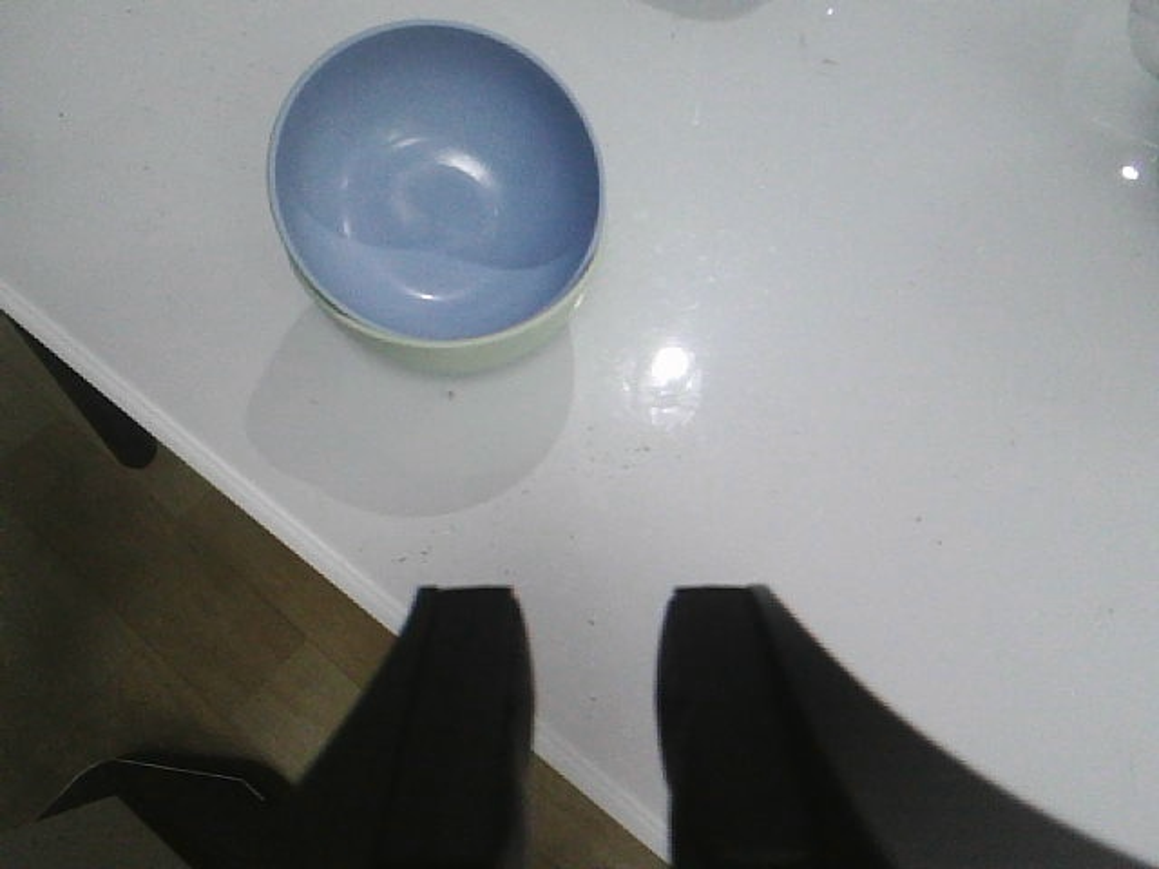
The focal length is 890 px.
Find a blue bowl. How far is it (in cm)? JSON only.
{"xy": [437, 163], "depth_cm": 41.7}
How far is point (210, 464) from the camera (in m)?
0.381
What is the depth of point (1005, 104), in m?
0.511
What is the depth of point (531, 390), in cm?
40.5
